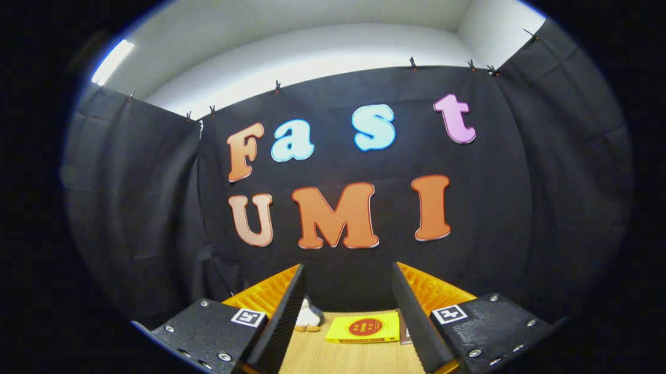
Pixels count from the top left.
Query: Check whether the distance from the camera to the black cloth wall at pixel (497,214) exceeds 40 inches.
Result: Nope
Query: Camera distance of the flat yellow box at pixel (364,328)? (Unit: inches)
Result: 20.2 inches
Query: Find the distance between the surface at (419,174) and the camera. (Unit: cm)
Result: 74.7 centimeters
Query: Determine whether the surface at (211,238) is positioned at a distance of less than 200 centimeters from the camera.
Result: Yep
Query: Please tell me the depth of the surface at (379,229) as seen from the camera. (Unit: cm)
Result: 77.9 centimeters
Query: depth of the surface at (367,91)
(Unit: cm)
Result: 84.0 centimeters
